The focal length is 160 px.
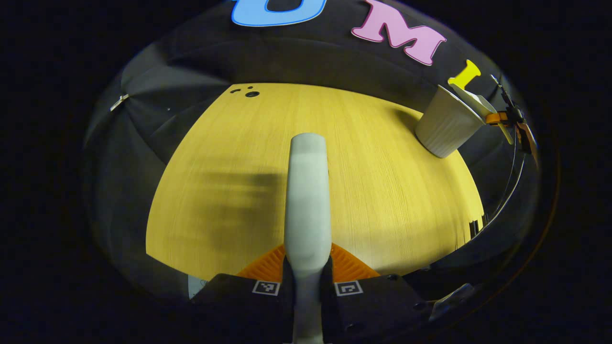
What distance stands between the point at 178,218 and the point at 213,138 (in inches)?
9.09

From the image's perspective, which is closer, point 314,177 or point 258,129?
point 314,177

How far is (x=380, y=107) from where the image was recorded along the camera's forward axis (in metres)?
0.510

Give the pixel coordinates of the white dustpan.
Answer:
(474, 101)

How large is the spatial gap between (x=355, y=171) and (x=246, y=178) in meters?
0.223

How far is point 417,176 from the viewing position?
335 millimetres

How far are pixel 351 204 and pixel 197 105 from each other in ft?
2.407

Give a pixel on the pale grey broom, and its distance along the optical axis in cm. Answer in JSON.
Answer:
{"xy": [308, 200], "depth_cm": 11.7}

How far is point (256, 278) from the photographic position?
2.96 inches

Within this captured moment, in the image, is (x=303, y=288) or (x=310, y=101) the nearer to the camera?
(x=303, y=288)

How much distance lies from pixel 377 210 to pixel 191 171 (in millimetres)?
402

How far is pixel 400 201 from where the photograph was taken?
0.288m

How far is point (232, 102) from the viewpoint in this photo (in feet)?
1.383

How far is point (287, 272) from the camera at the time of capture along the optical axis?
0.287ft

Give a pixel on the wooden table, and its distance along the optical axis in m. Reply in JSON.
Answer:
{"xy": [382, 200], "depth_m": 0.285}

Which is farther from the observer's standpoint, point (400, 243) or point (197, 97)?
point (197, 97)

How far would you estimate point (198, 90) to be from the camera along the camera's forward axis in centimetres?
42.8

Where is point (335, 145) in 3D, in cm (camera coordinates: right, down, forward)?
(7.0, -7.8, 35.2)

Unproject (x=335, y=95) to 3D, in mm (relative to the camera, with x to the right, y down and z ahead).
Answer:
(114, -347, 507)

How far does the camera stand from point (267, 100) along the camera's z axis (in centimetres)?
44.0

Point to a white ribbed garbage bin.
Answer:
[444,126]
